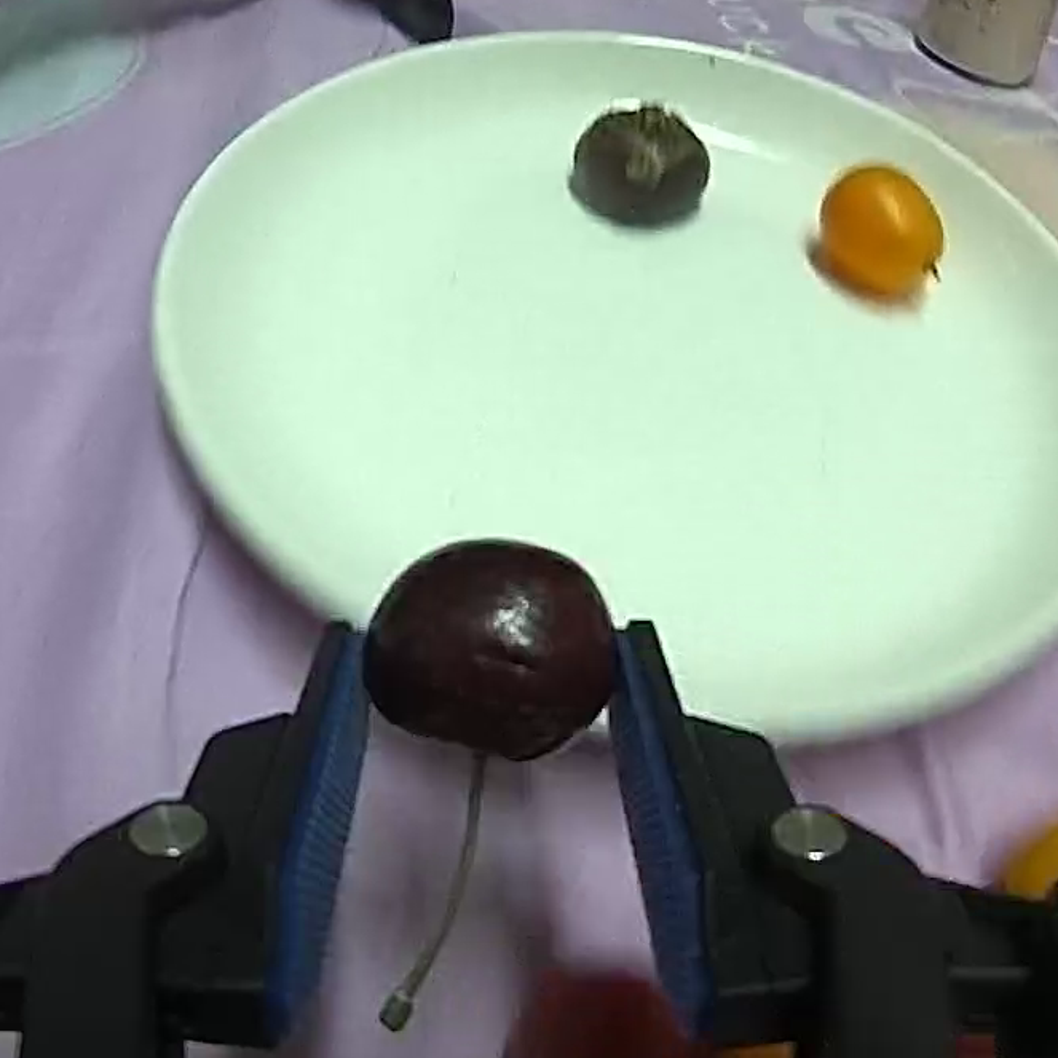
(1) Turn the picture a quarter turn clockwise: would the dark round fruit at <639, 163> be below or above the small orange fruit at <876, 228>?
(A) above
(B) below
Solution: (A)
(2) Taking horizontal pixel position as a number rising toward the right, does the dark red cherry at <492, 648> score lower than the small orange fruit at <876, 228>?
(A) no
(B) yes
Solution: (B)
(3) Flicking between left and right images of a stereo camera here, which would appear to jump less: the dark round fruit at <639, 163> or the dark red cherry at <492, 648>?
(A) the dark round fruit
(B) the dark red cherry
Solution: (A)
